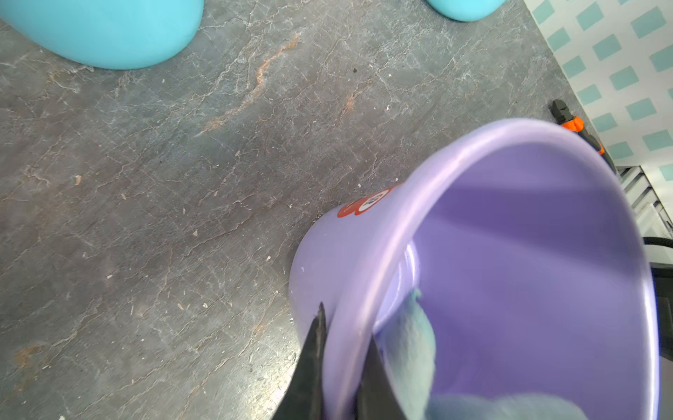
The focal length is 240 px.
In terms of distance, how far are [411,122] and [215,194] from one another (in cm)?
26.7

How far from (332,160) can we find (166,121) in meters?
0.183

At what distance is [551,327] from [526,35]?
51.8 cm

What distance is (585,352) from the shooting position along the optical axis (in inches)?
5.13

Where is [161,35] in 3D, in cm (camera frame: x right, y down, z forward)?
(-16.9, -15.2, 22.4)

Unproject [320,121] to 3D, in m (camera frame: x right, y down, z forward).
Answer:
(-0.022, -0.098, 0.295)

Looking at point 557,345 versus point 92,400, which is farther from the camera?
point 92,400

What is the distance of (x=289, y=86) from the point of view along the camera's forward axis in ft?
0.954

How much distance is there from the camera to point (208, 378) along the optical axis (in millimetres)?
225

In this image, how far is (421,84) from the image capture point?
1.139 feet

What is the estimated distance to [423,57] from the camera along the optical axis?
35.6cm

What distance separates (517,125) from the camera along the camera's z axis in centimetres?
8.0

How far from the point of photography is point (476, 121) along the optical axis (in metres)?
0.366

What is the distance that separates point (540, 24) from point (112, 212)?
768mm

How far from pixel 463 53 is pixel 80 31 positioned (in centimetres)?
46.5

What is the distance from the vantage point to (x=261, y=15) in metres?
0.295

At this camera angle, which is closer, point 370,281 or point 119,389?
point 370,281

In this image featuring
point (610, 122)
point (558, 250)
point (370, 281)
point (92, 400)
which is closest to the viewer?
point (370, 281)

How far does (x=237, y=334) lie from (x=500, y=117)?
469mm

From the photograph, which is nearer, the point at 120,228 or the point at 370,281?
the point at 370,281

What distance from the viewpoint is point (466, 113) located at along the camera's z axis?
0.363 m

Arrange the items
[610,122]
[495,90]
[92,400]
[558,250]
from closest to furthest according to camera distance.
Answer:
[558,250] < [92,400] < [495,90] < [610,122]

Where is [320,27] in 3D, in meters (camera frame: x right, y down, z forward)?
(-0.023, -0.223, 0.315)
